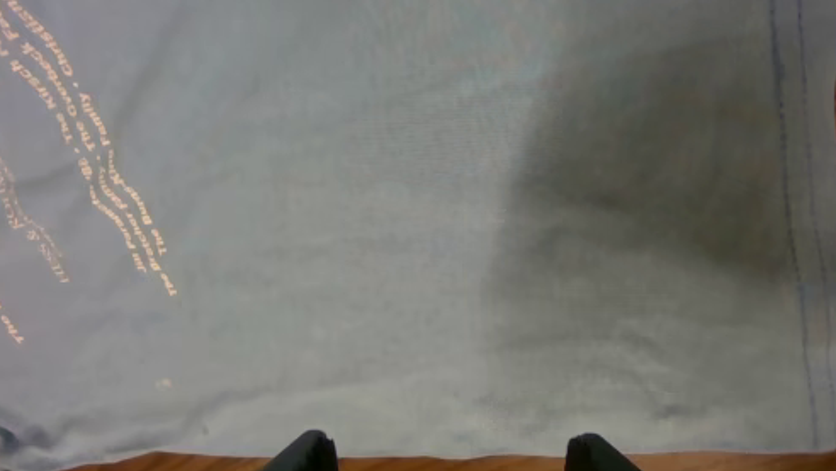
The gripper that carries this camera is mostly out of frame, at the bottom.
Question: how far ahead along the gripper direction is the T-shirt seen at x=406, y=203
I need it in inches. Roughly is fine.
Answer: 5 inches forward.

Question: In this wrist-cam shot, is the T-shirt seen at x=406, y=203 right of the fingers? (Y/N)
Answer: N

